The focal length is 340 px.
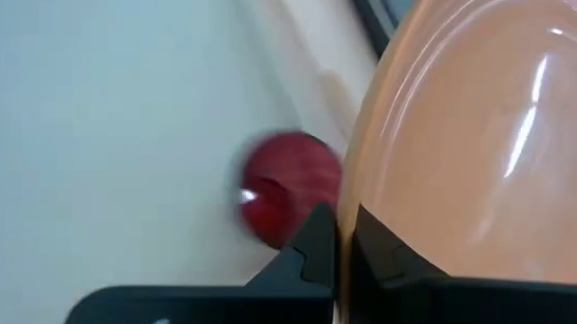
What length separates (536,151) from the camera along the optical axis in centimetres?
13.8

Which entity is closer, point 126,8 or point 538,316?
point 538,316

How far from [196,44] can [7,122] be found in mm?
186

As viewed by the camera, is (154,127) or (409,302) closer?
(409,302)

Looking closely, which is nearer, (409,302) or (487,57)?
(409,302)

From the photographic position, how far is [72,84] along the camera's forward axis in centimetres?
32.5

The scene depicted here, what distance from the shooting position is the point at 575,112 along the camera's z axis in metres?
0.140

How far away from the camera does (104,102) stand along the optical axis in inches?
12.94

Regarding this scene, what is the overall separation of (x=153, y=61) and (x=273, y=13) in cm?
15.8

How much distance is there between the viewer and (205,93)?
0.361m

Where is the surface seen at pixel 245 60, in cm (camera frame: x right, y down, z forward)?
(-4.8, -11.4, 38.7)

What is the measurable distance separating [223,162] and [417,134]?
25.0 centimetres

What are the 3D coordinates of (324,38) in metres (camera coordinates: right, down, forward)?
(0.046, -0.157, 0.432)

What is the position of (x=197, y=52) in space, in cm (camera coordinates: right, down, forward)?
(-9.9, -11.9, 37.2)

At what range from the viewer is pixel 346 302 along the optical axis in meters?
0.082

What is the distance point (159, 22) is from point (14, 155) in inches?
7.39

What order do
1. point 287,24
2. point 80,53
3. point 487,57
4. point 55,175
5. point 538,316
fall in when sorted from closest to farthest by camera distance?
point 538,316
point 487,57
point 55,175
point 80,53
point 287,24

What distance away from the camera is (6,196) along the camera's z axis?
0.285m

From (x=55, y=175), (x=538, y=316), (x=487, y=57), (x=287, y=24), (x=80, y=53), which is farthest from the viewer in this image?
(x=287, y=24)

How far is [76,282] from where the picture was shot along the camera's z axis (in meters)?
0.282

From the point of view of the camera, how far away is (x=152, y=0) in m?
0.374

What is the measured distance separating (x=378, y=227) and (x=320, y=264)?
2.4 cm

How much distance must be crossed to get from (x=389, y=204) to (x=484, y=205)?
44 millimetres
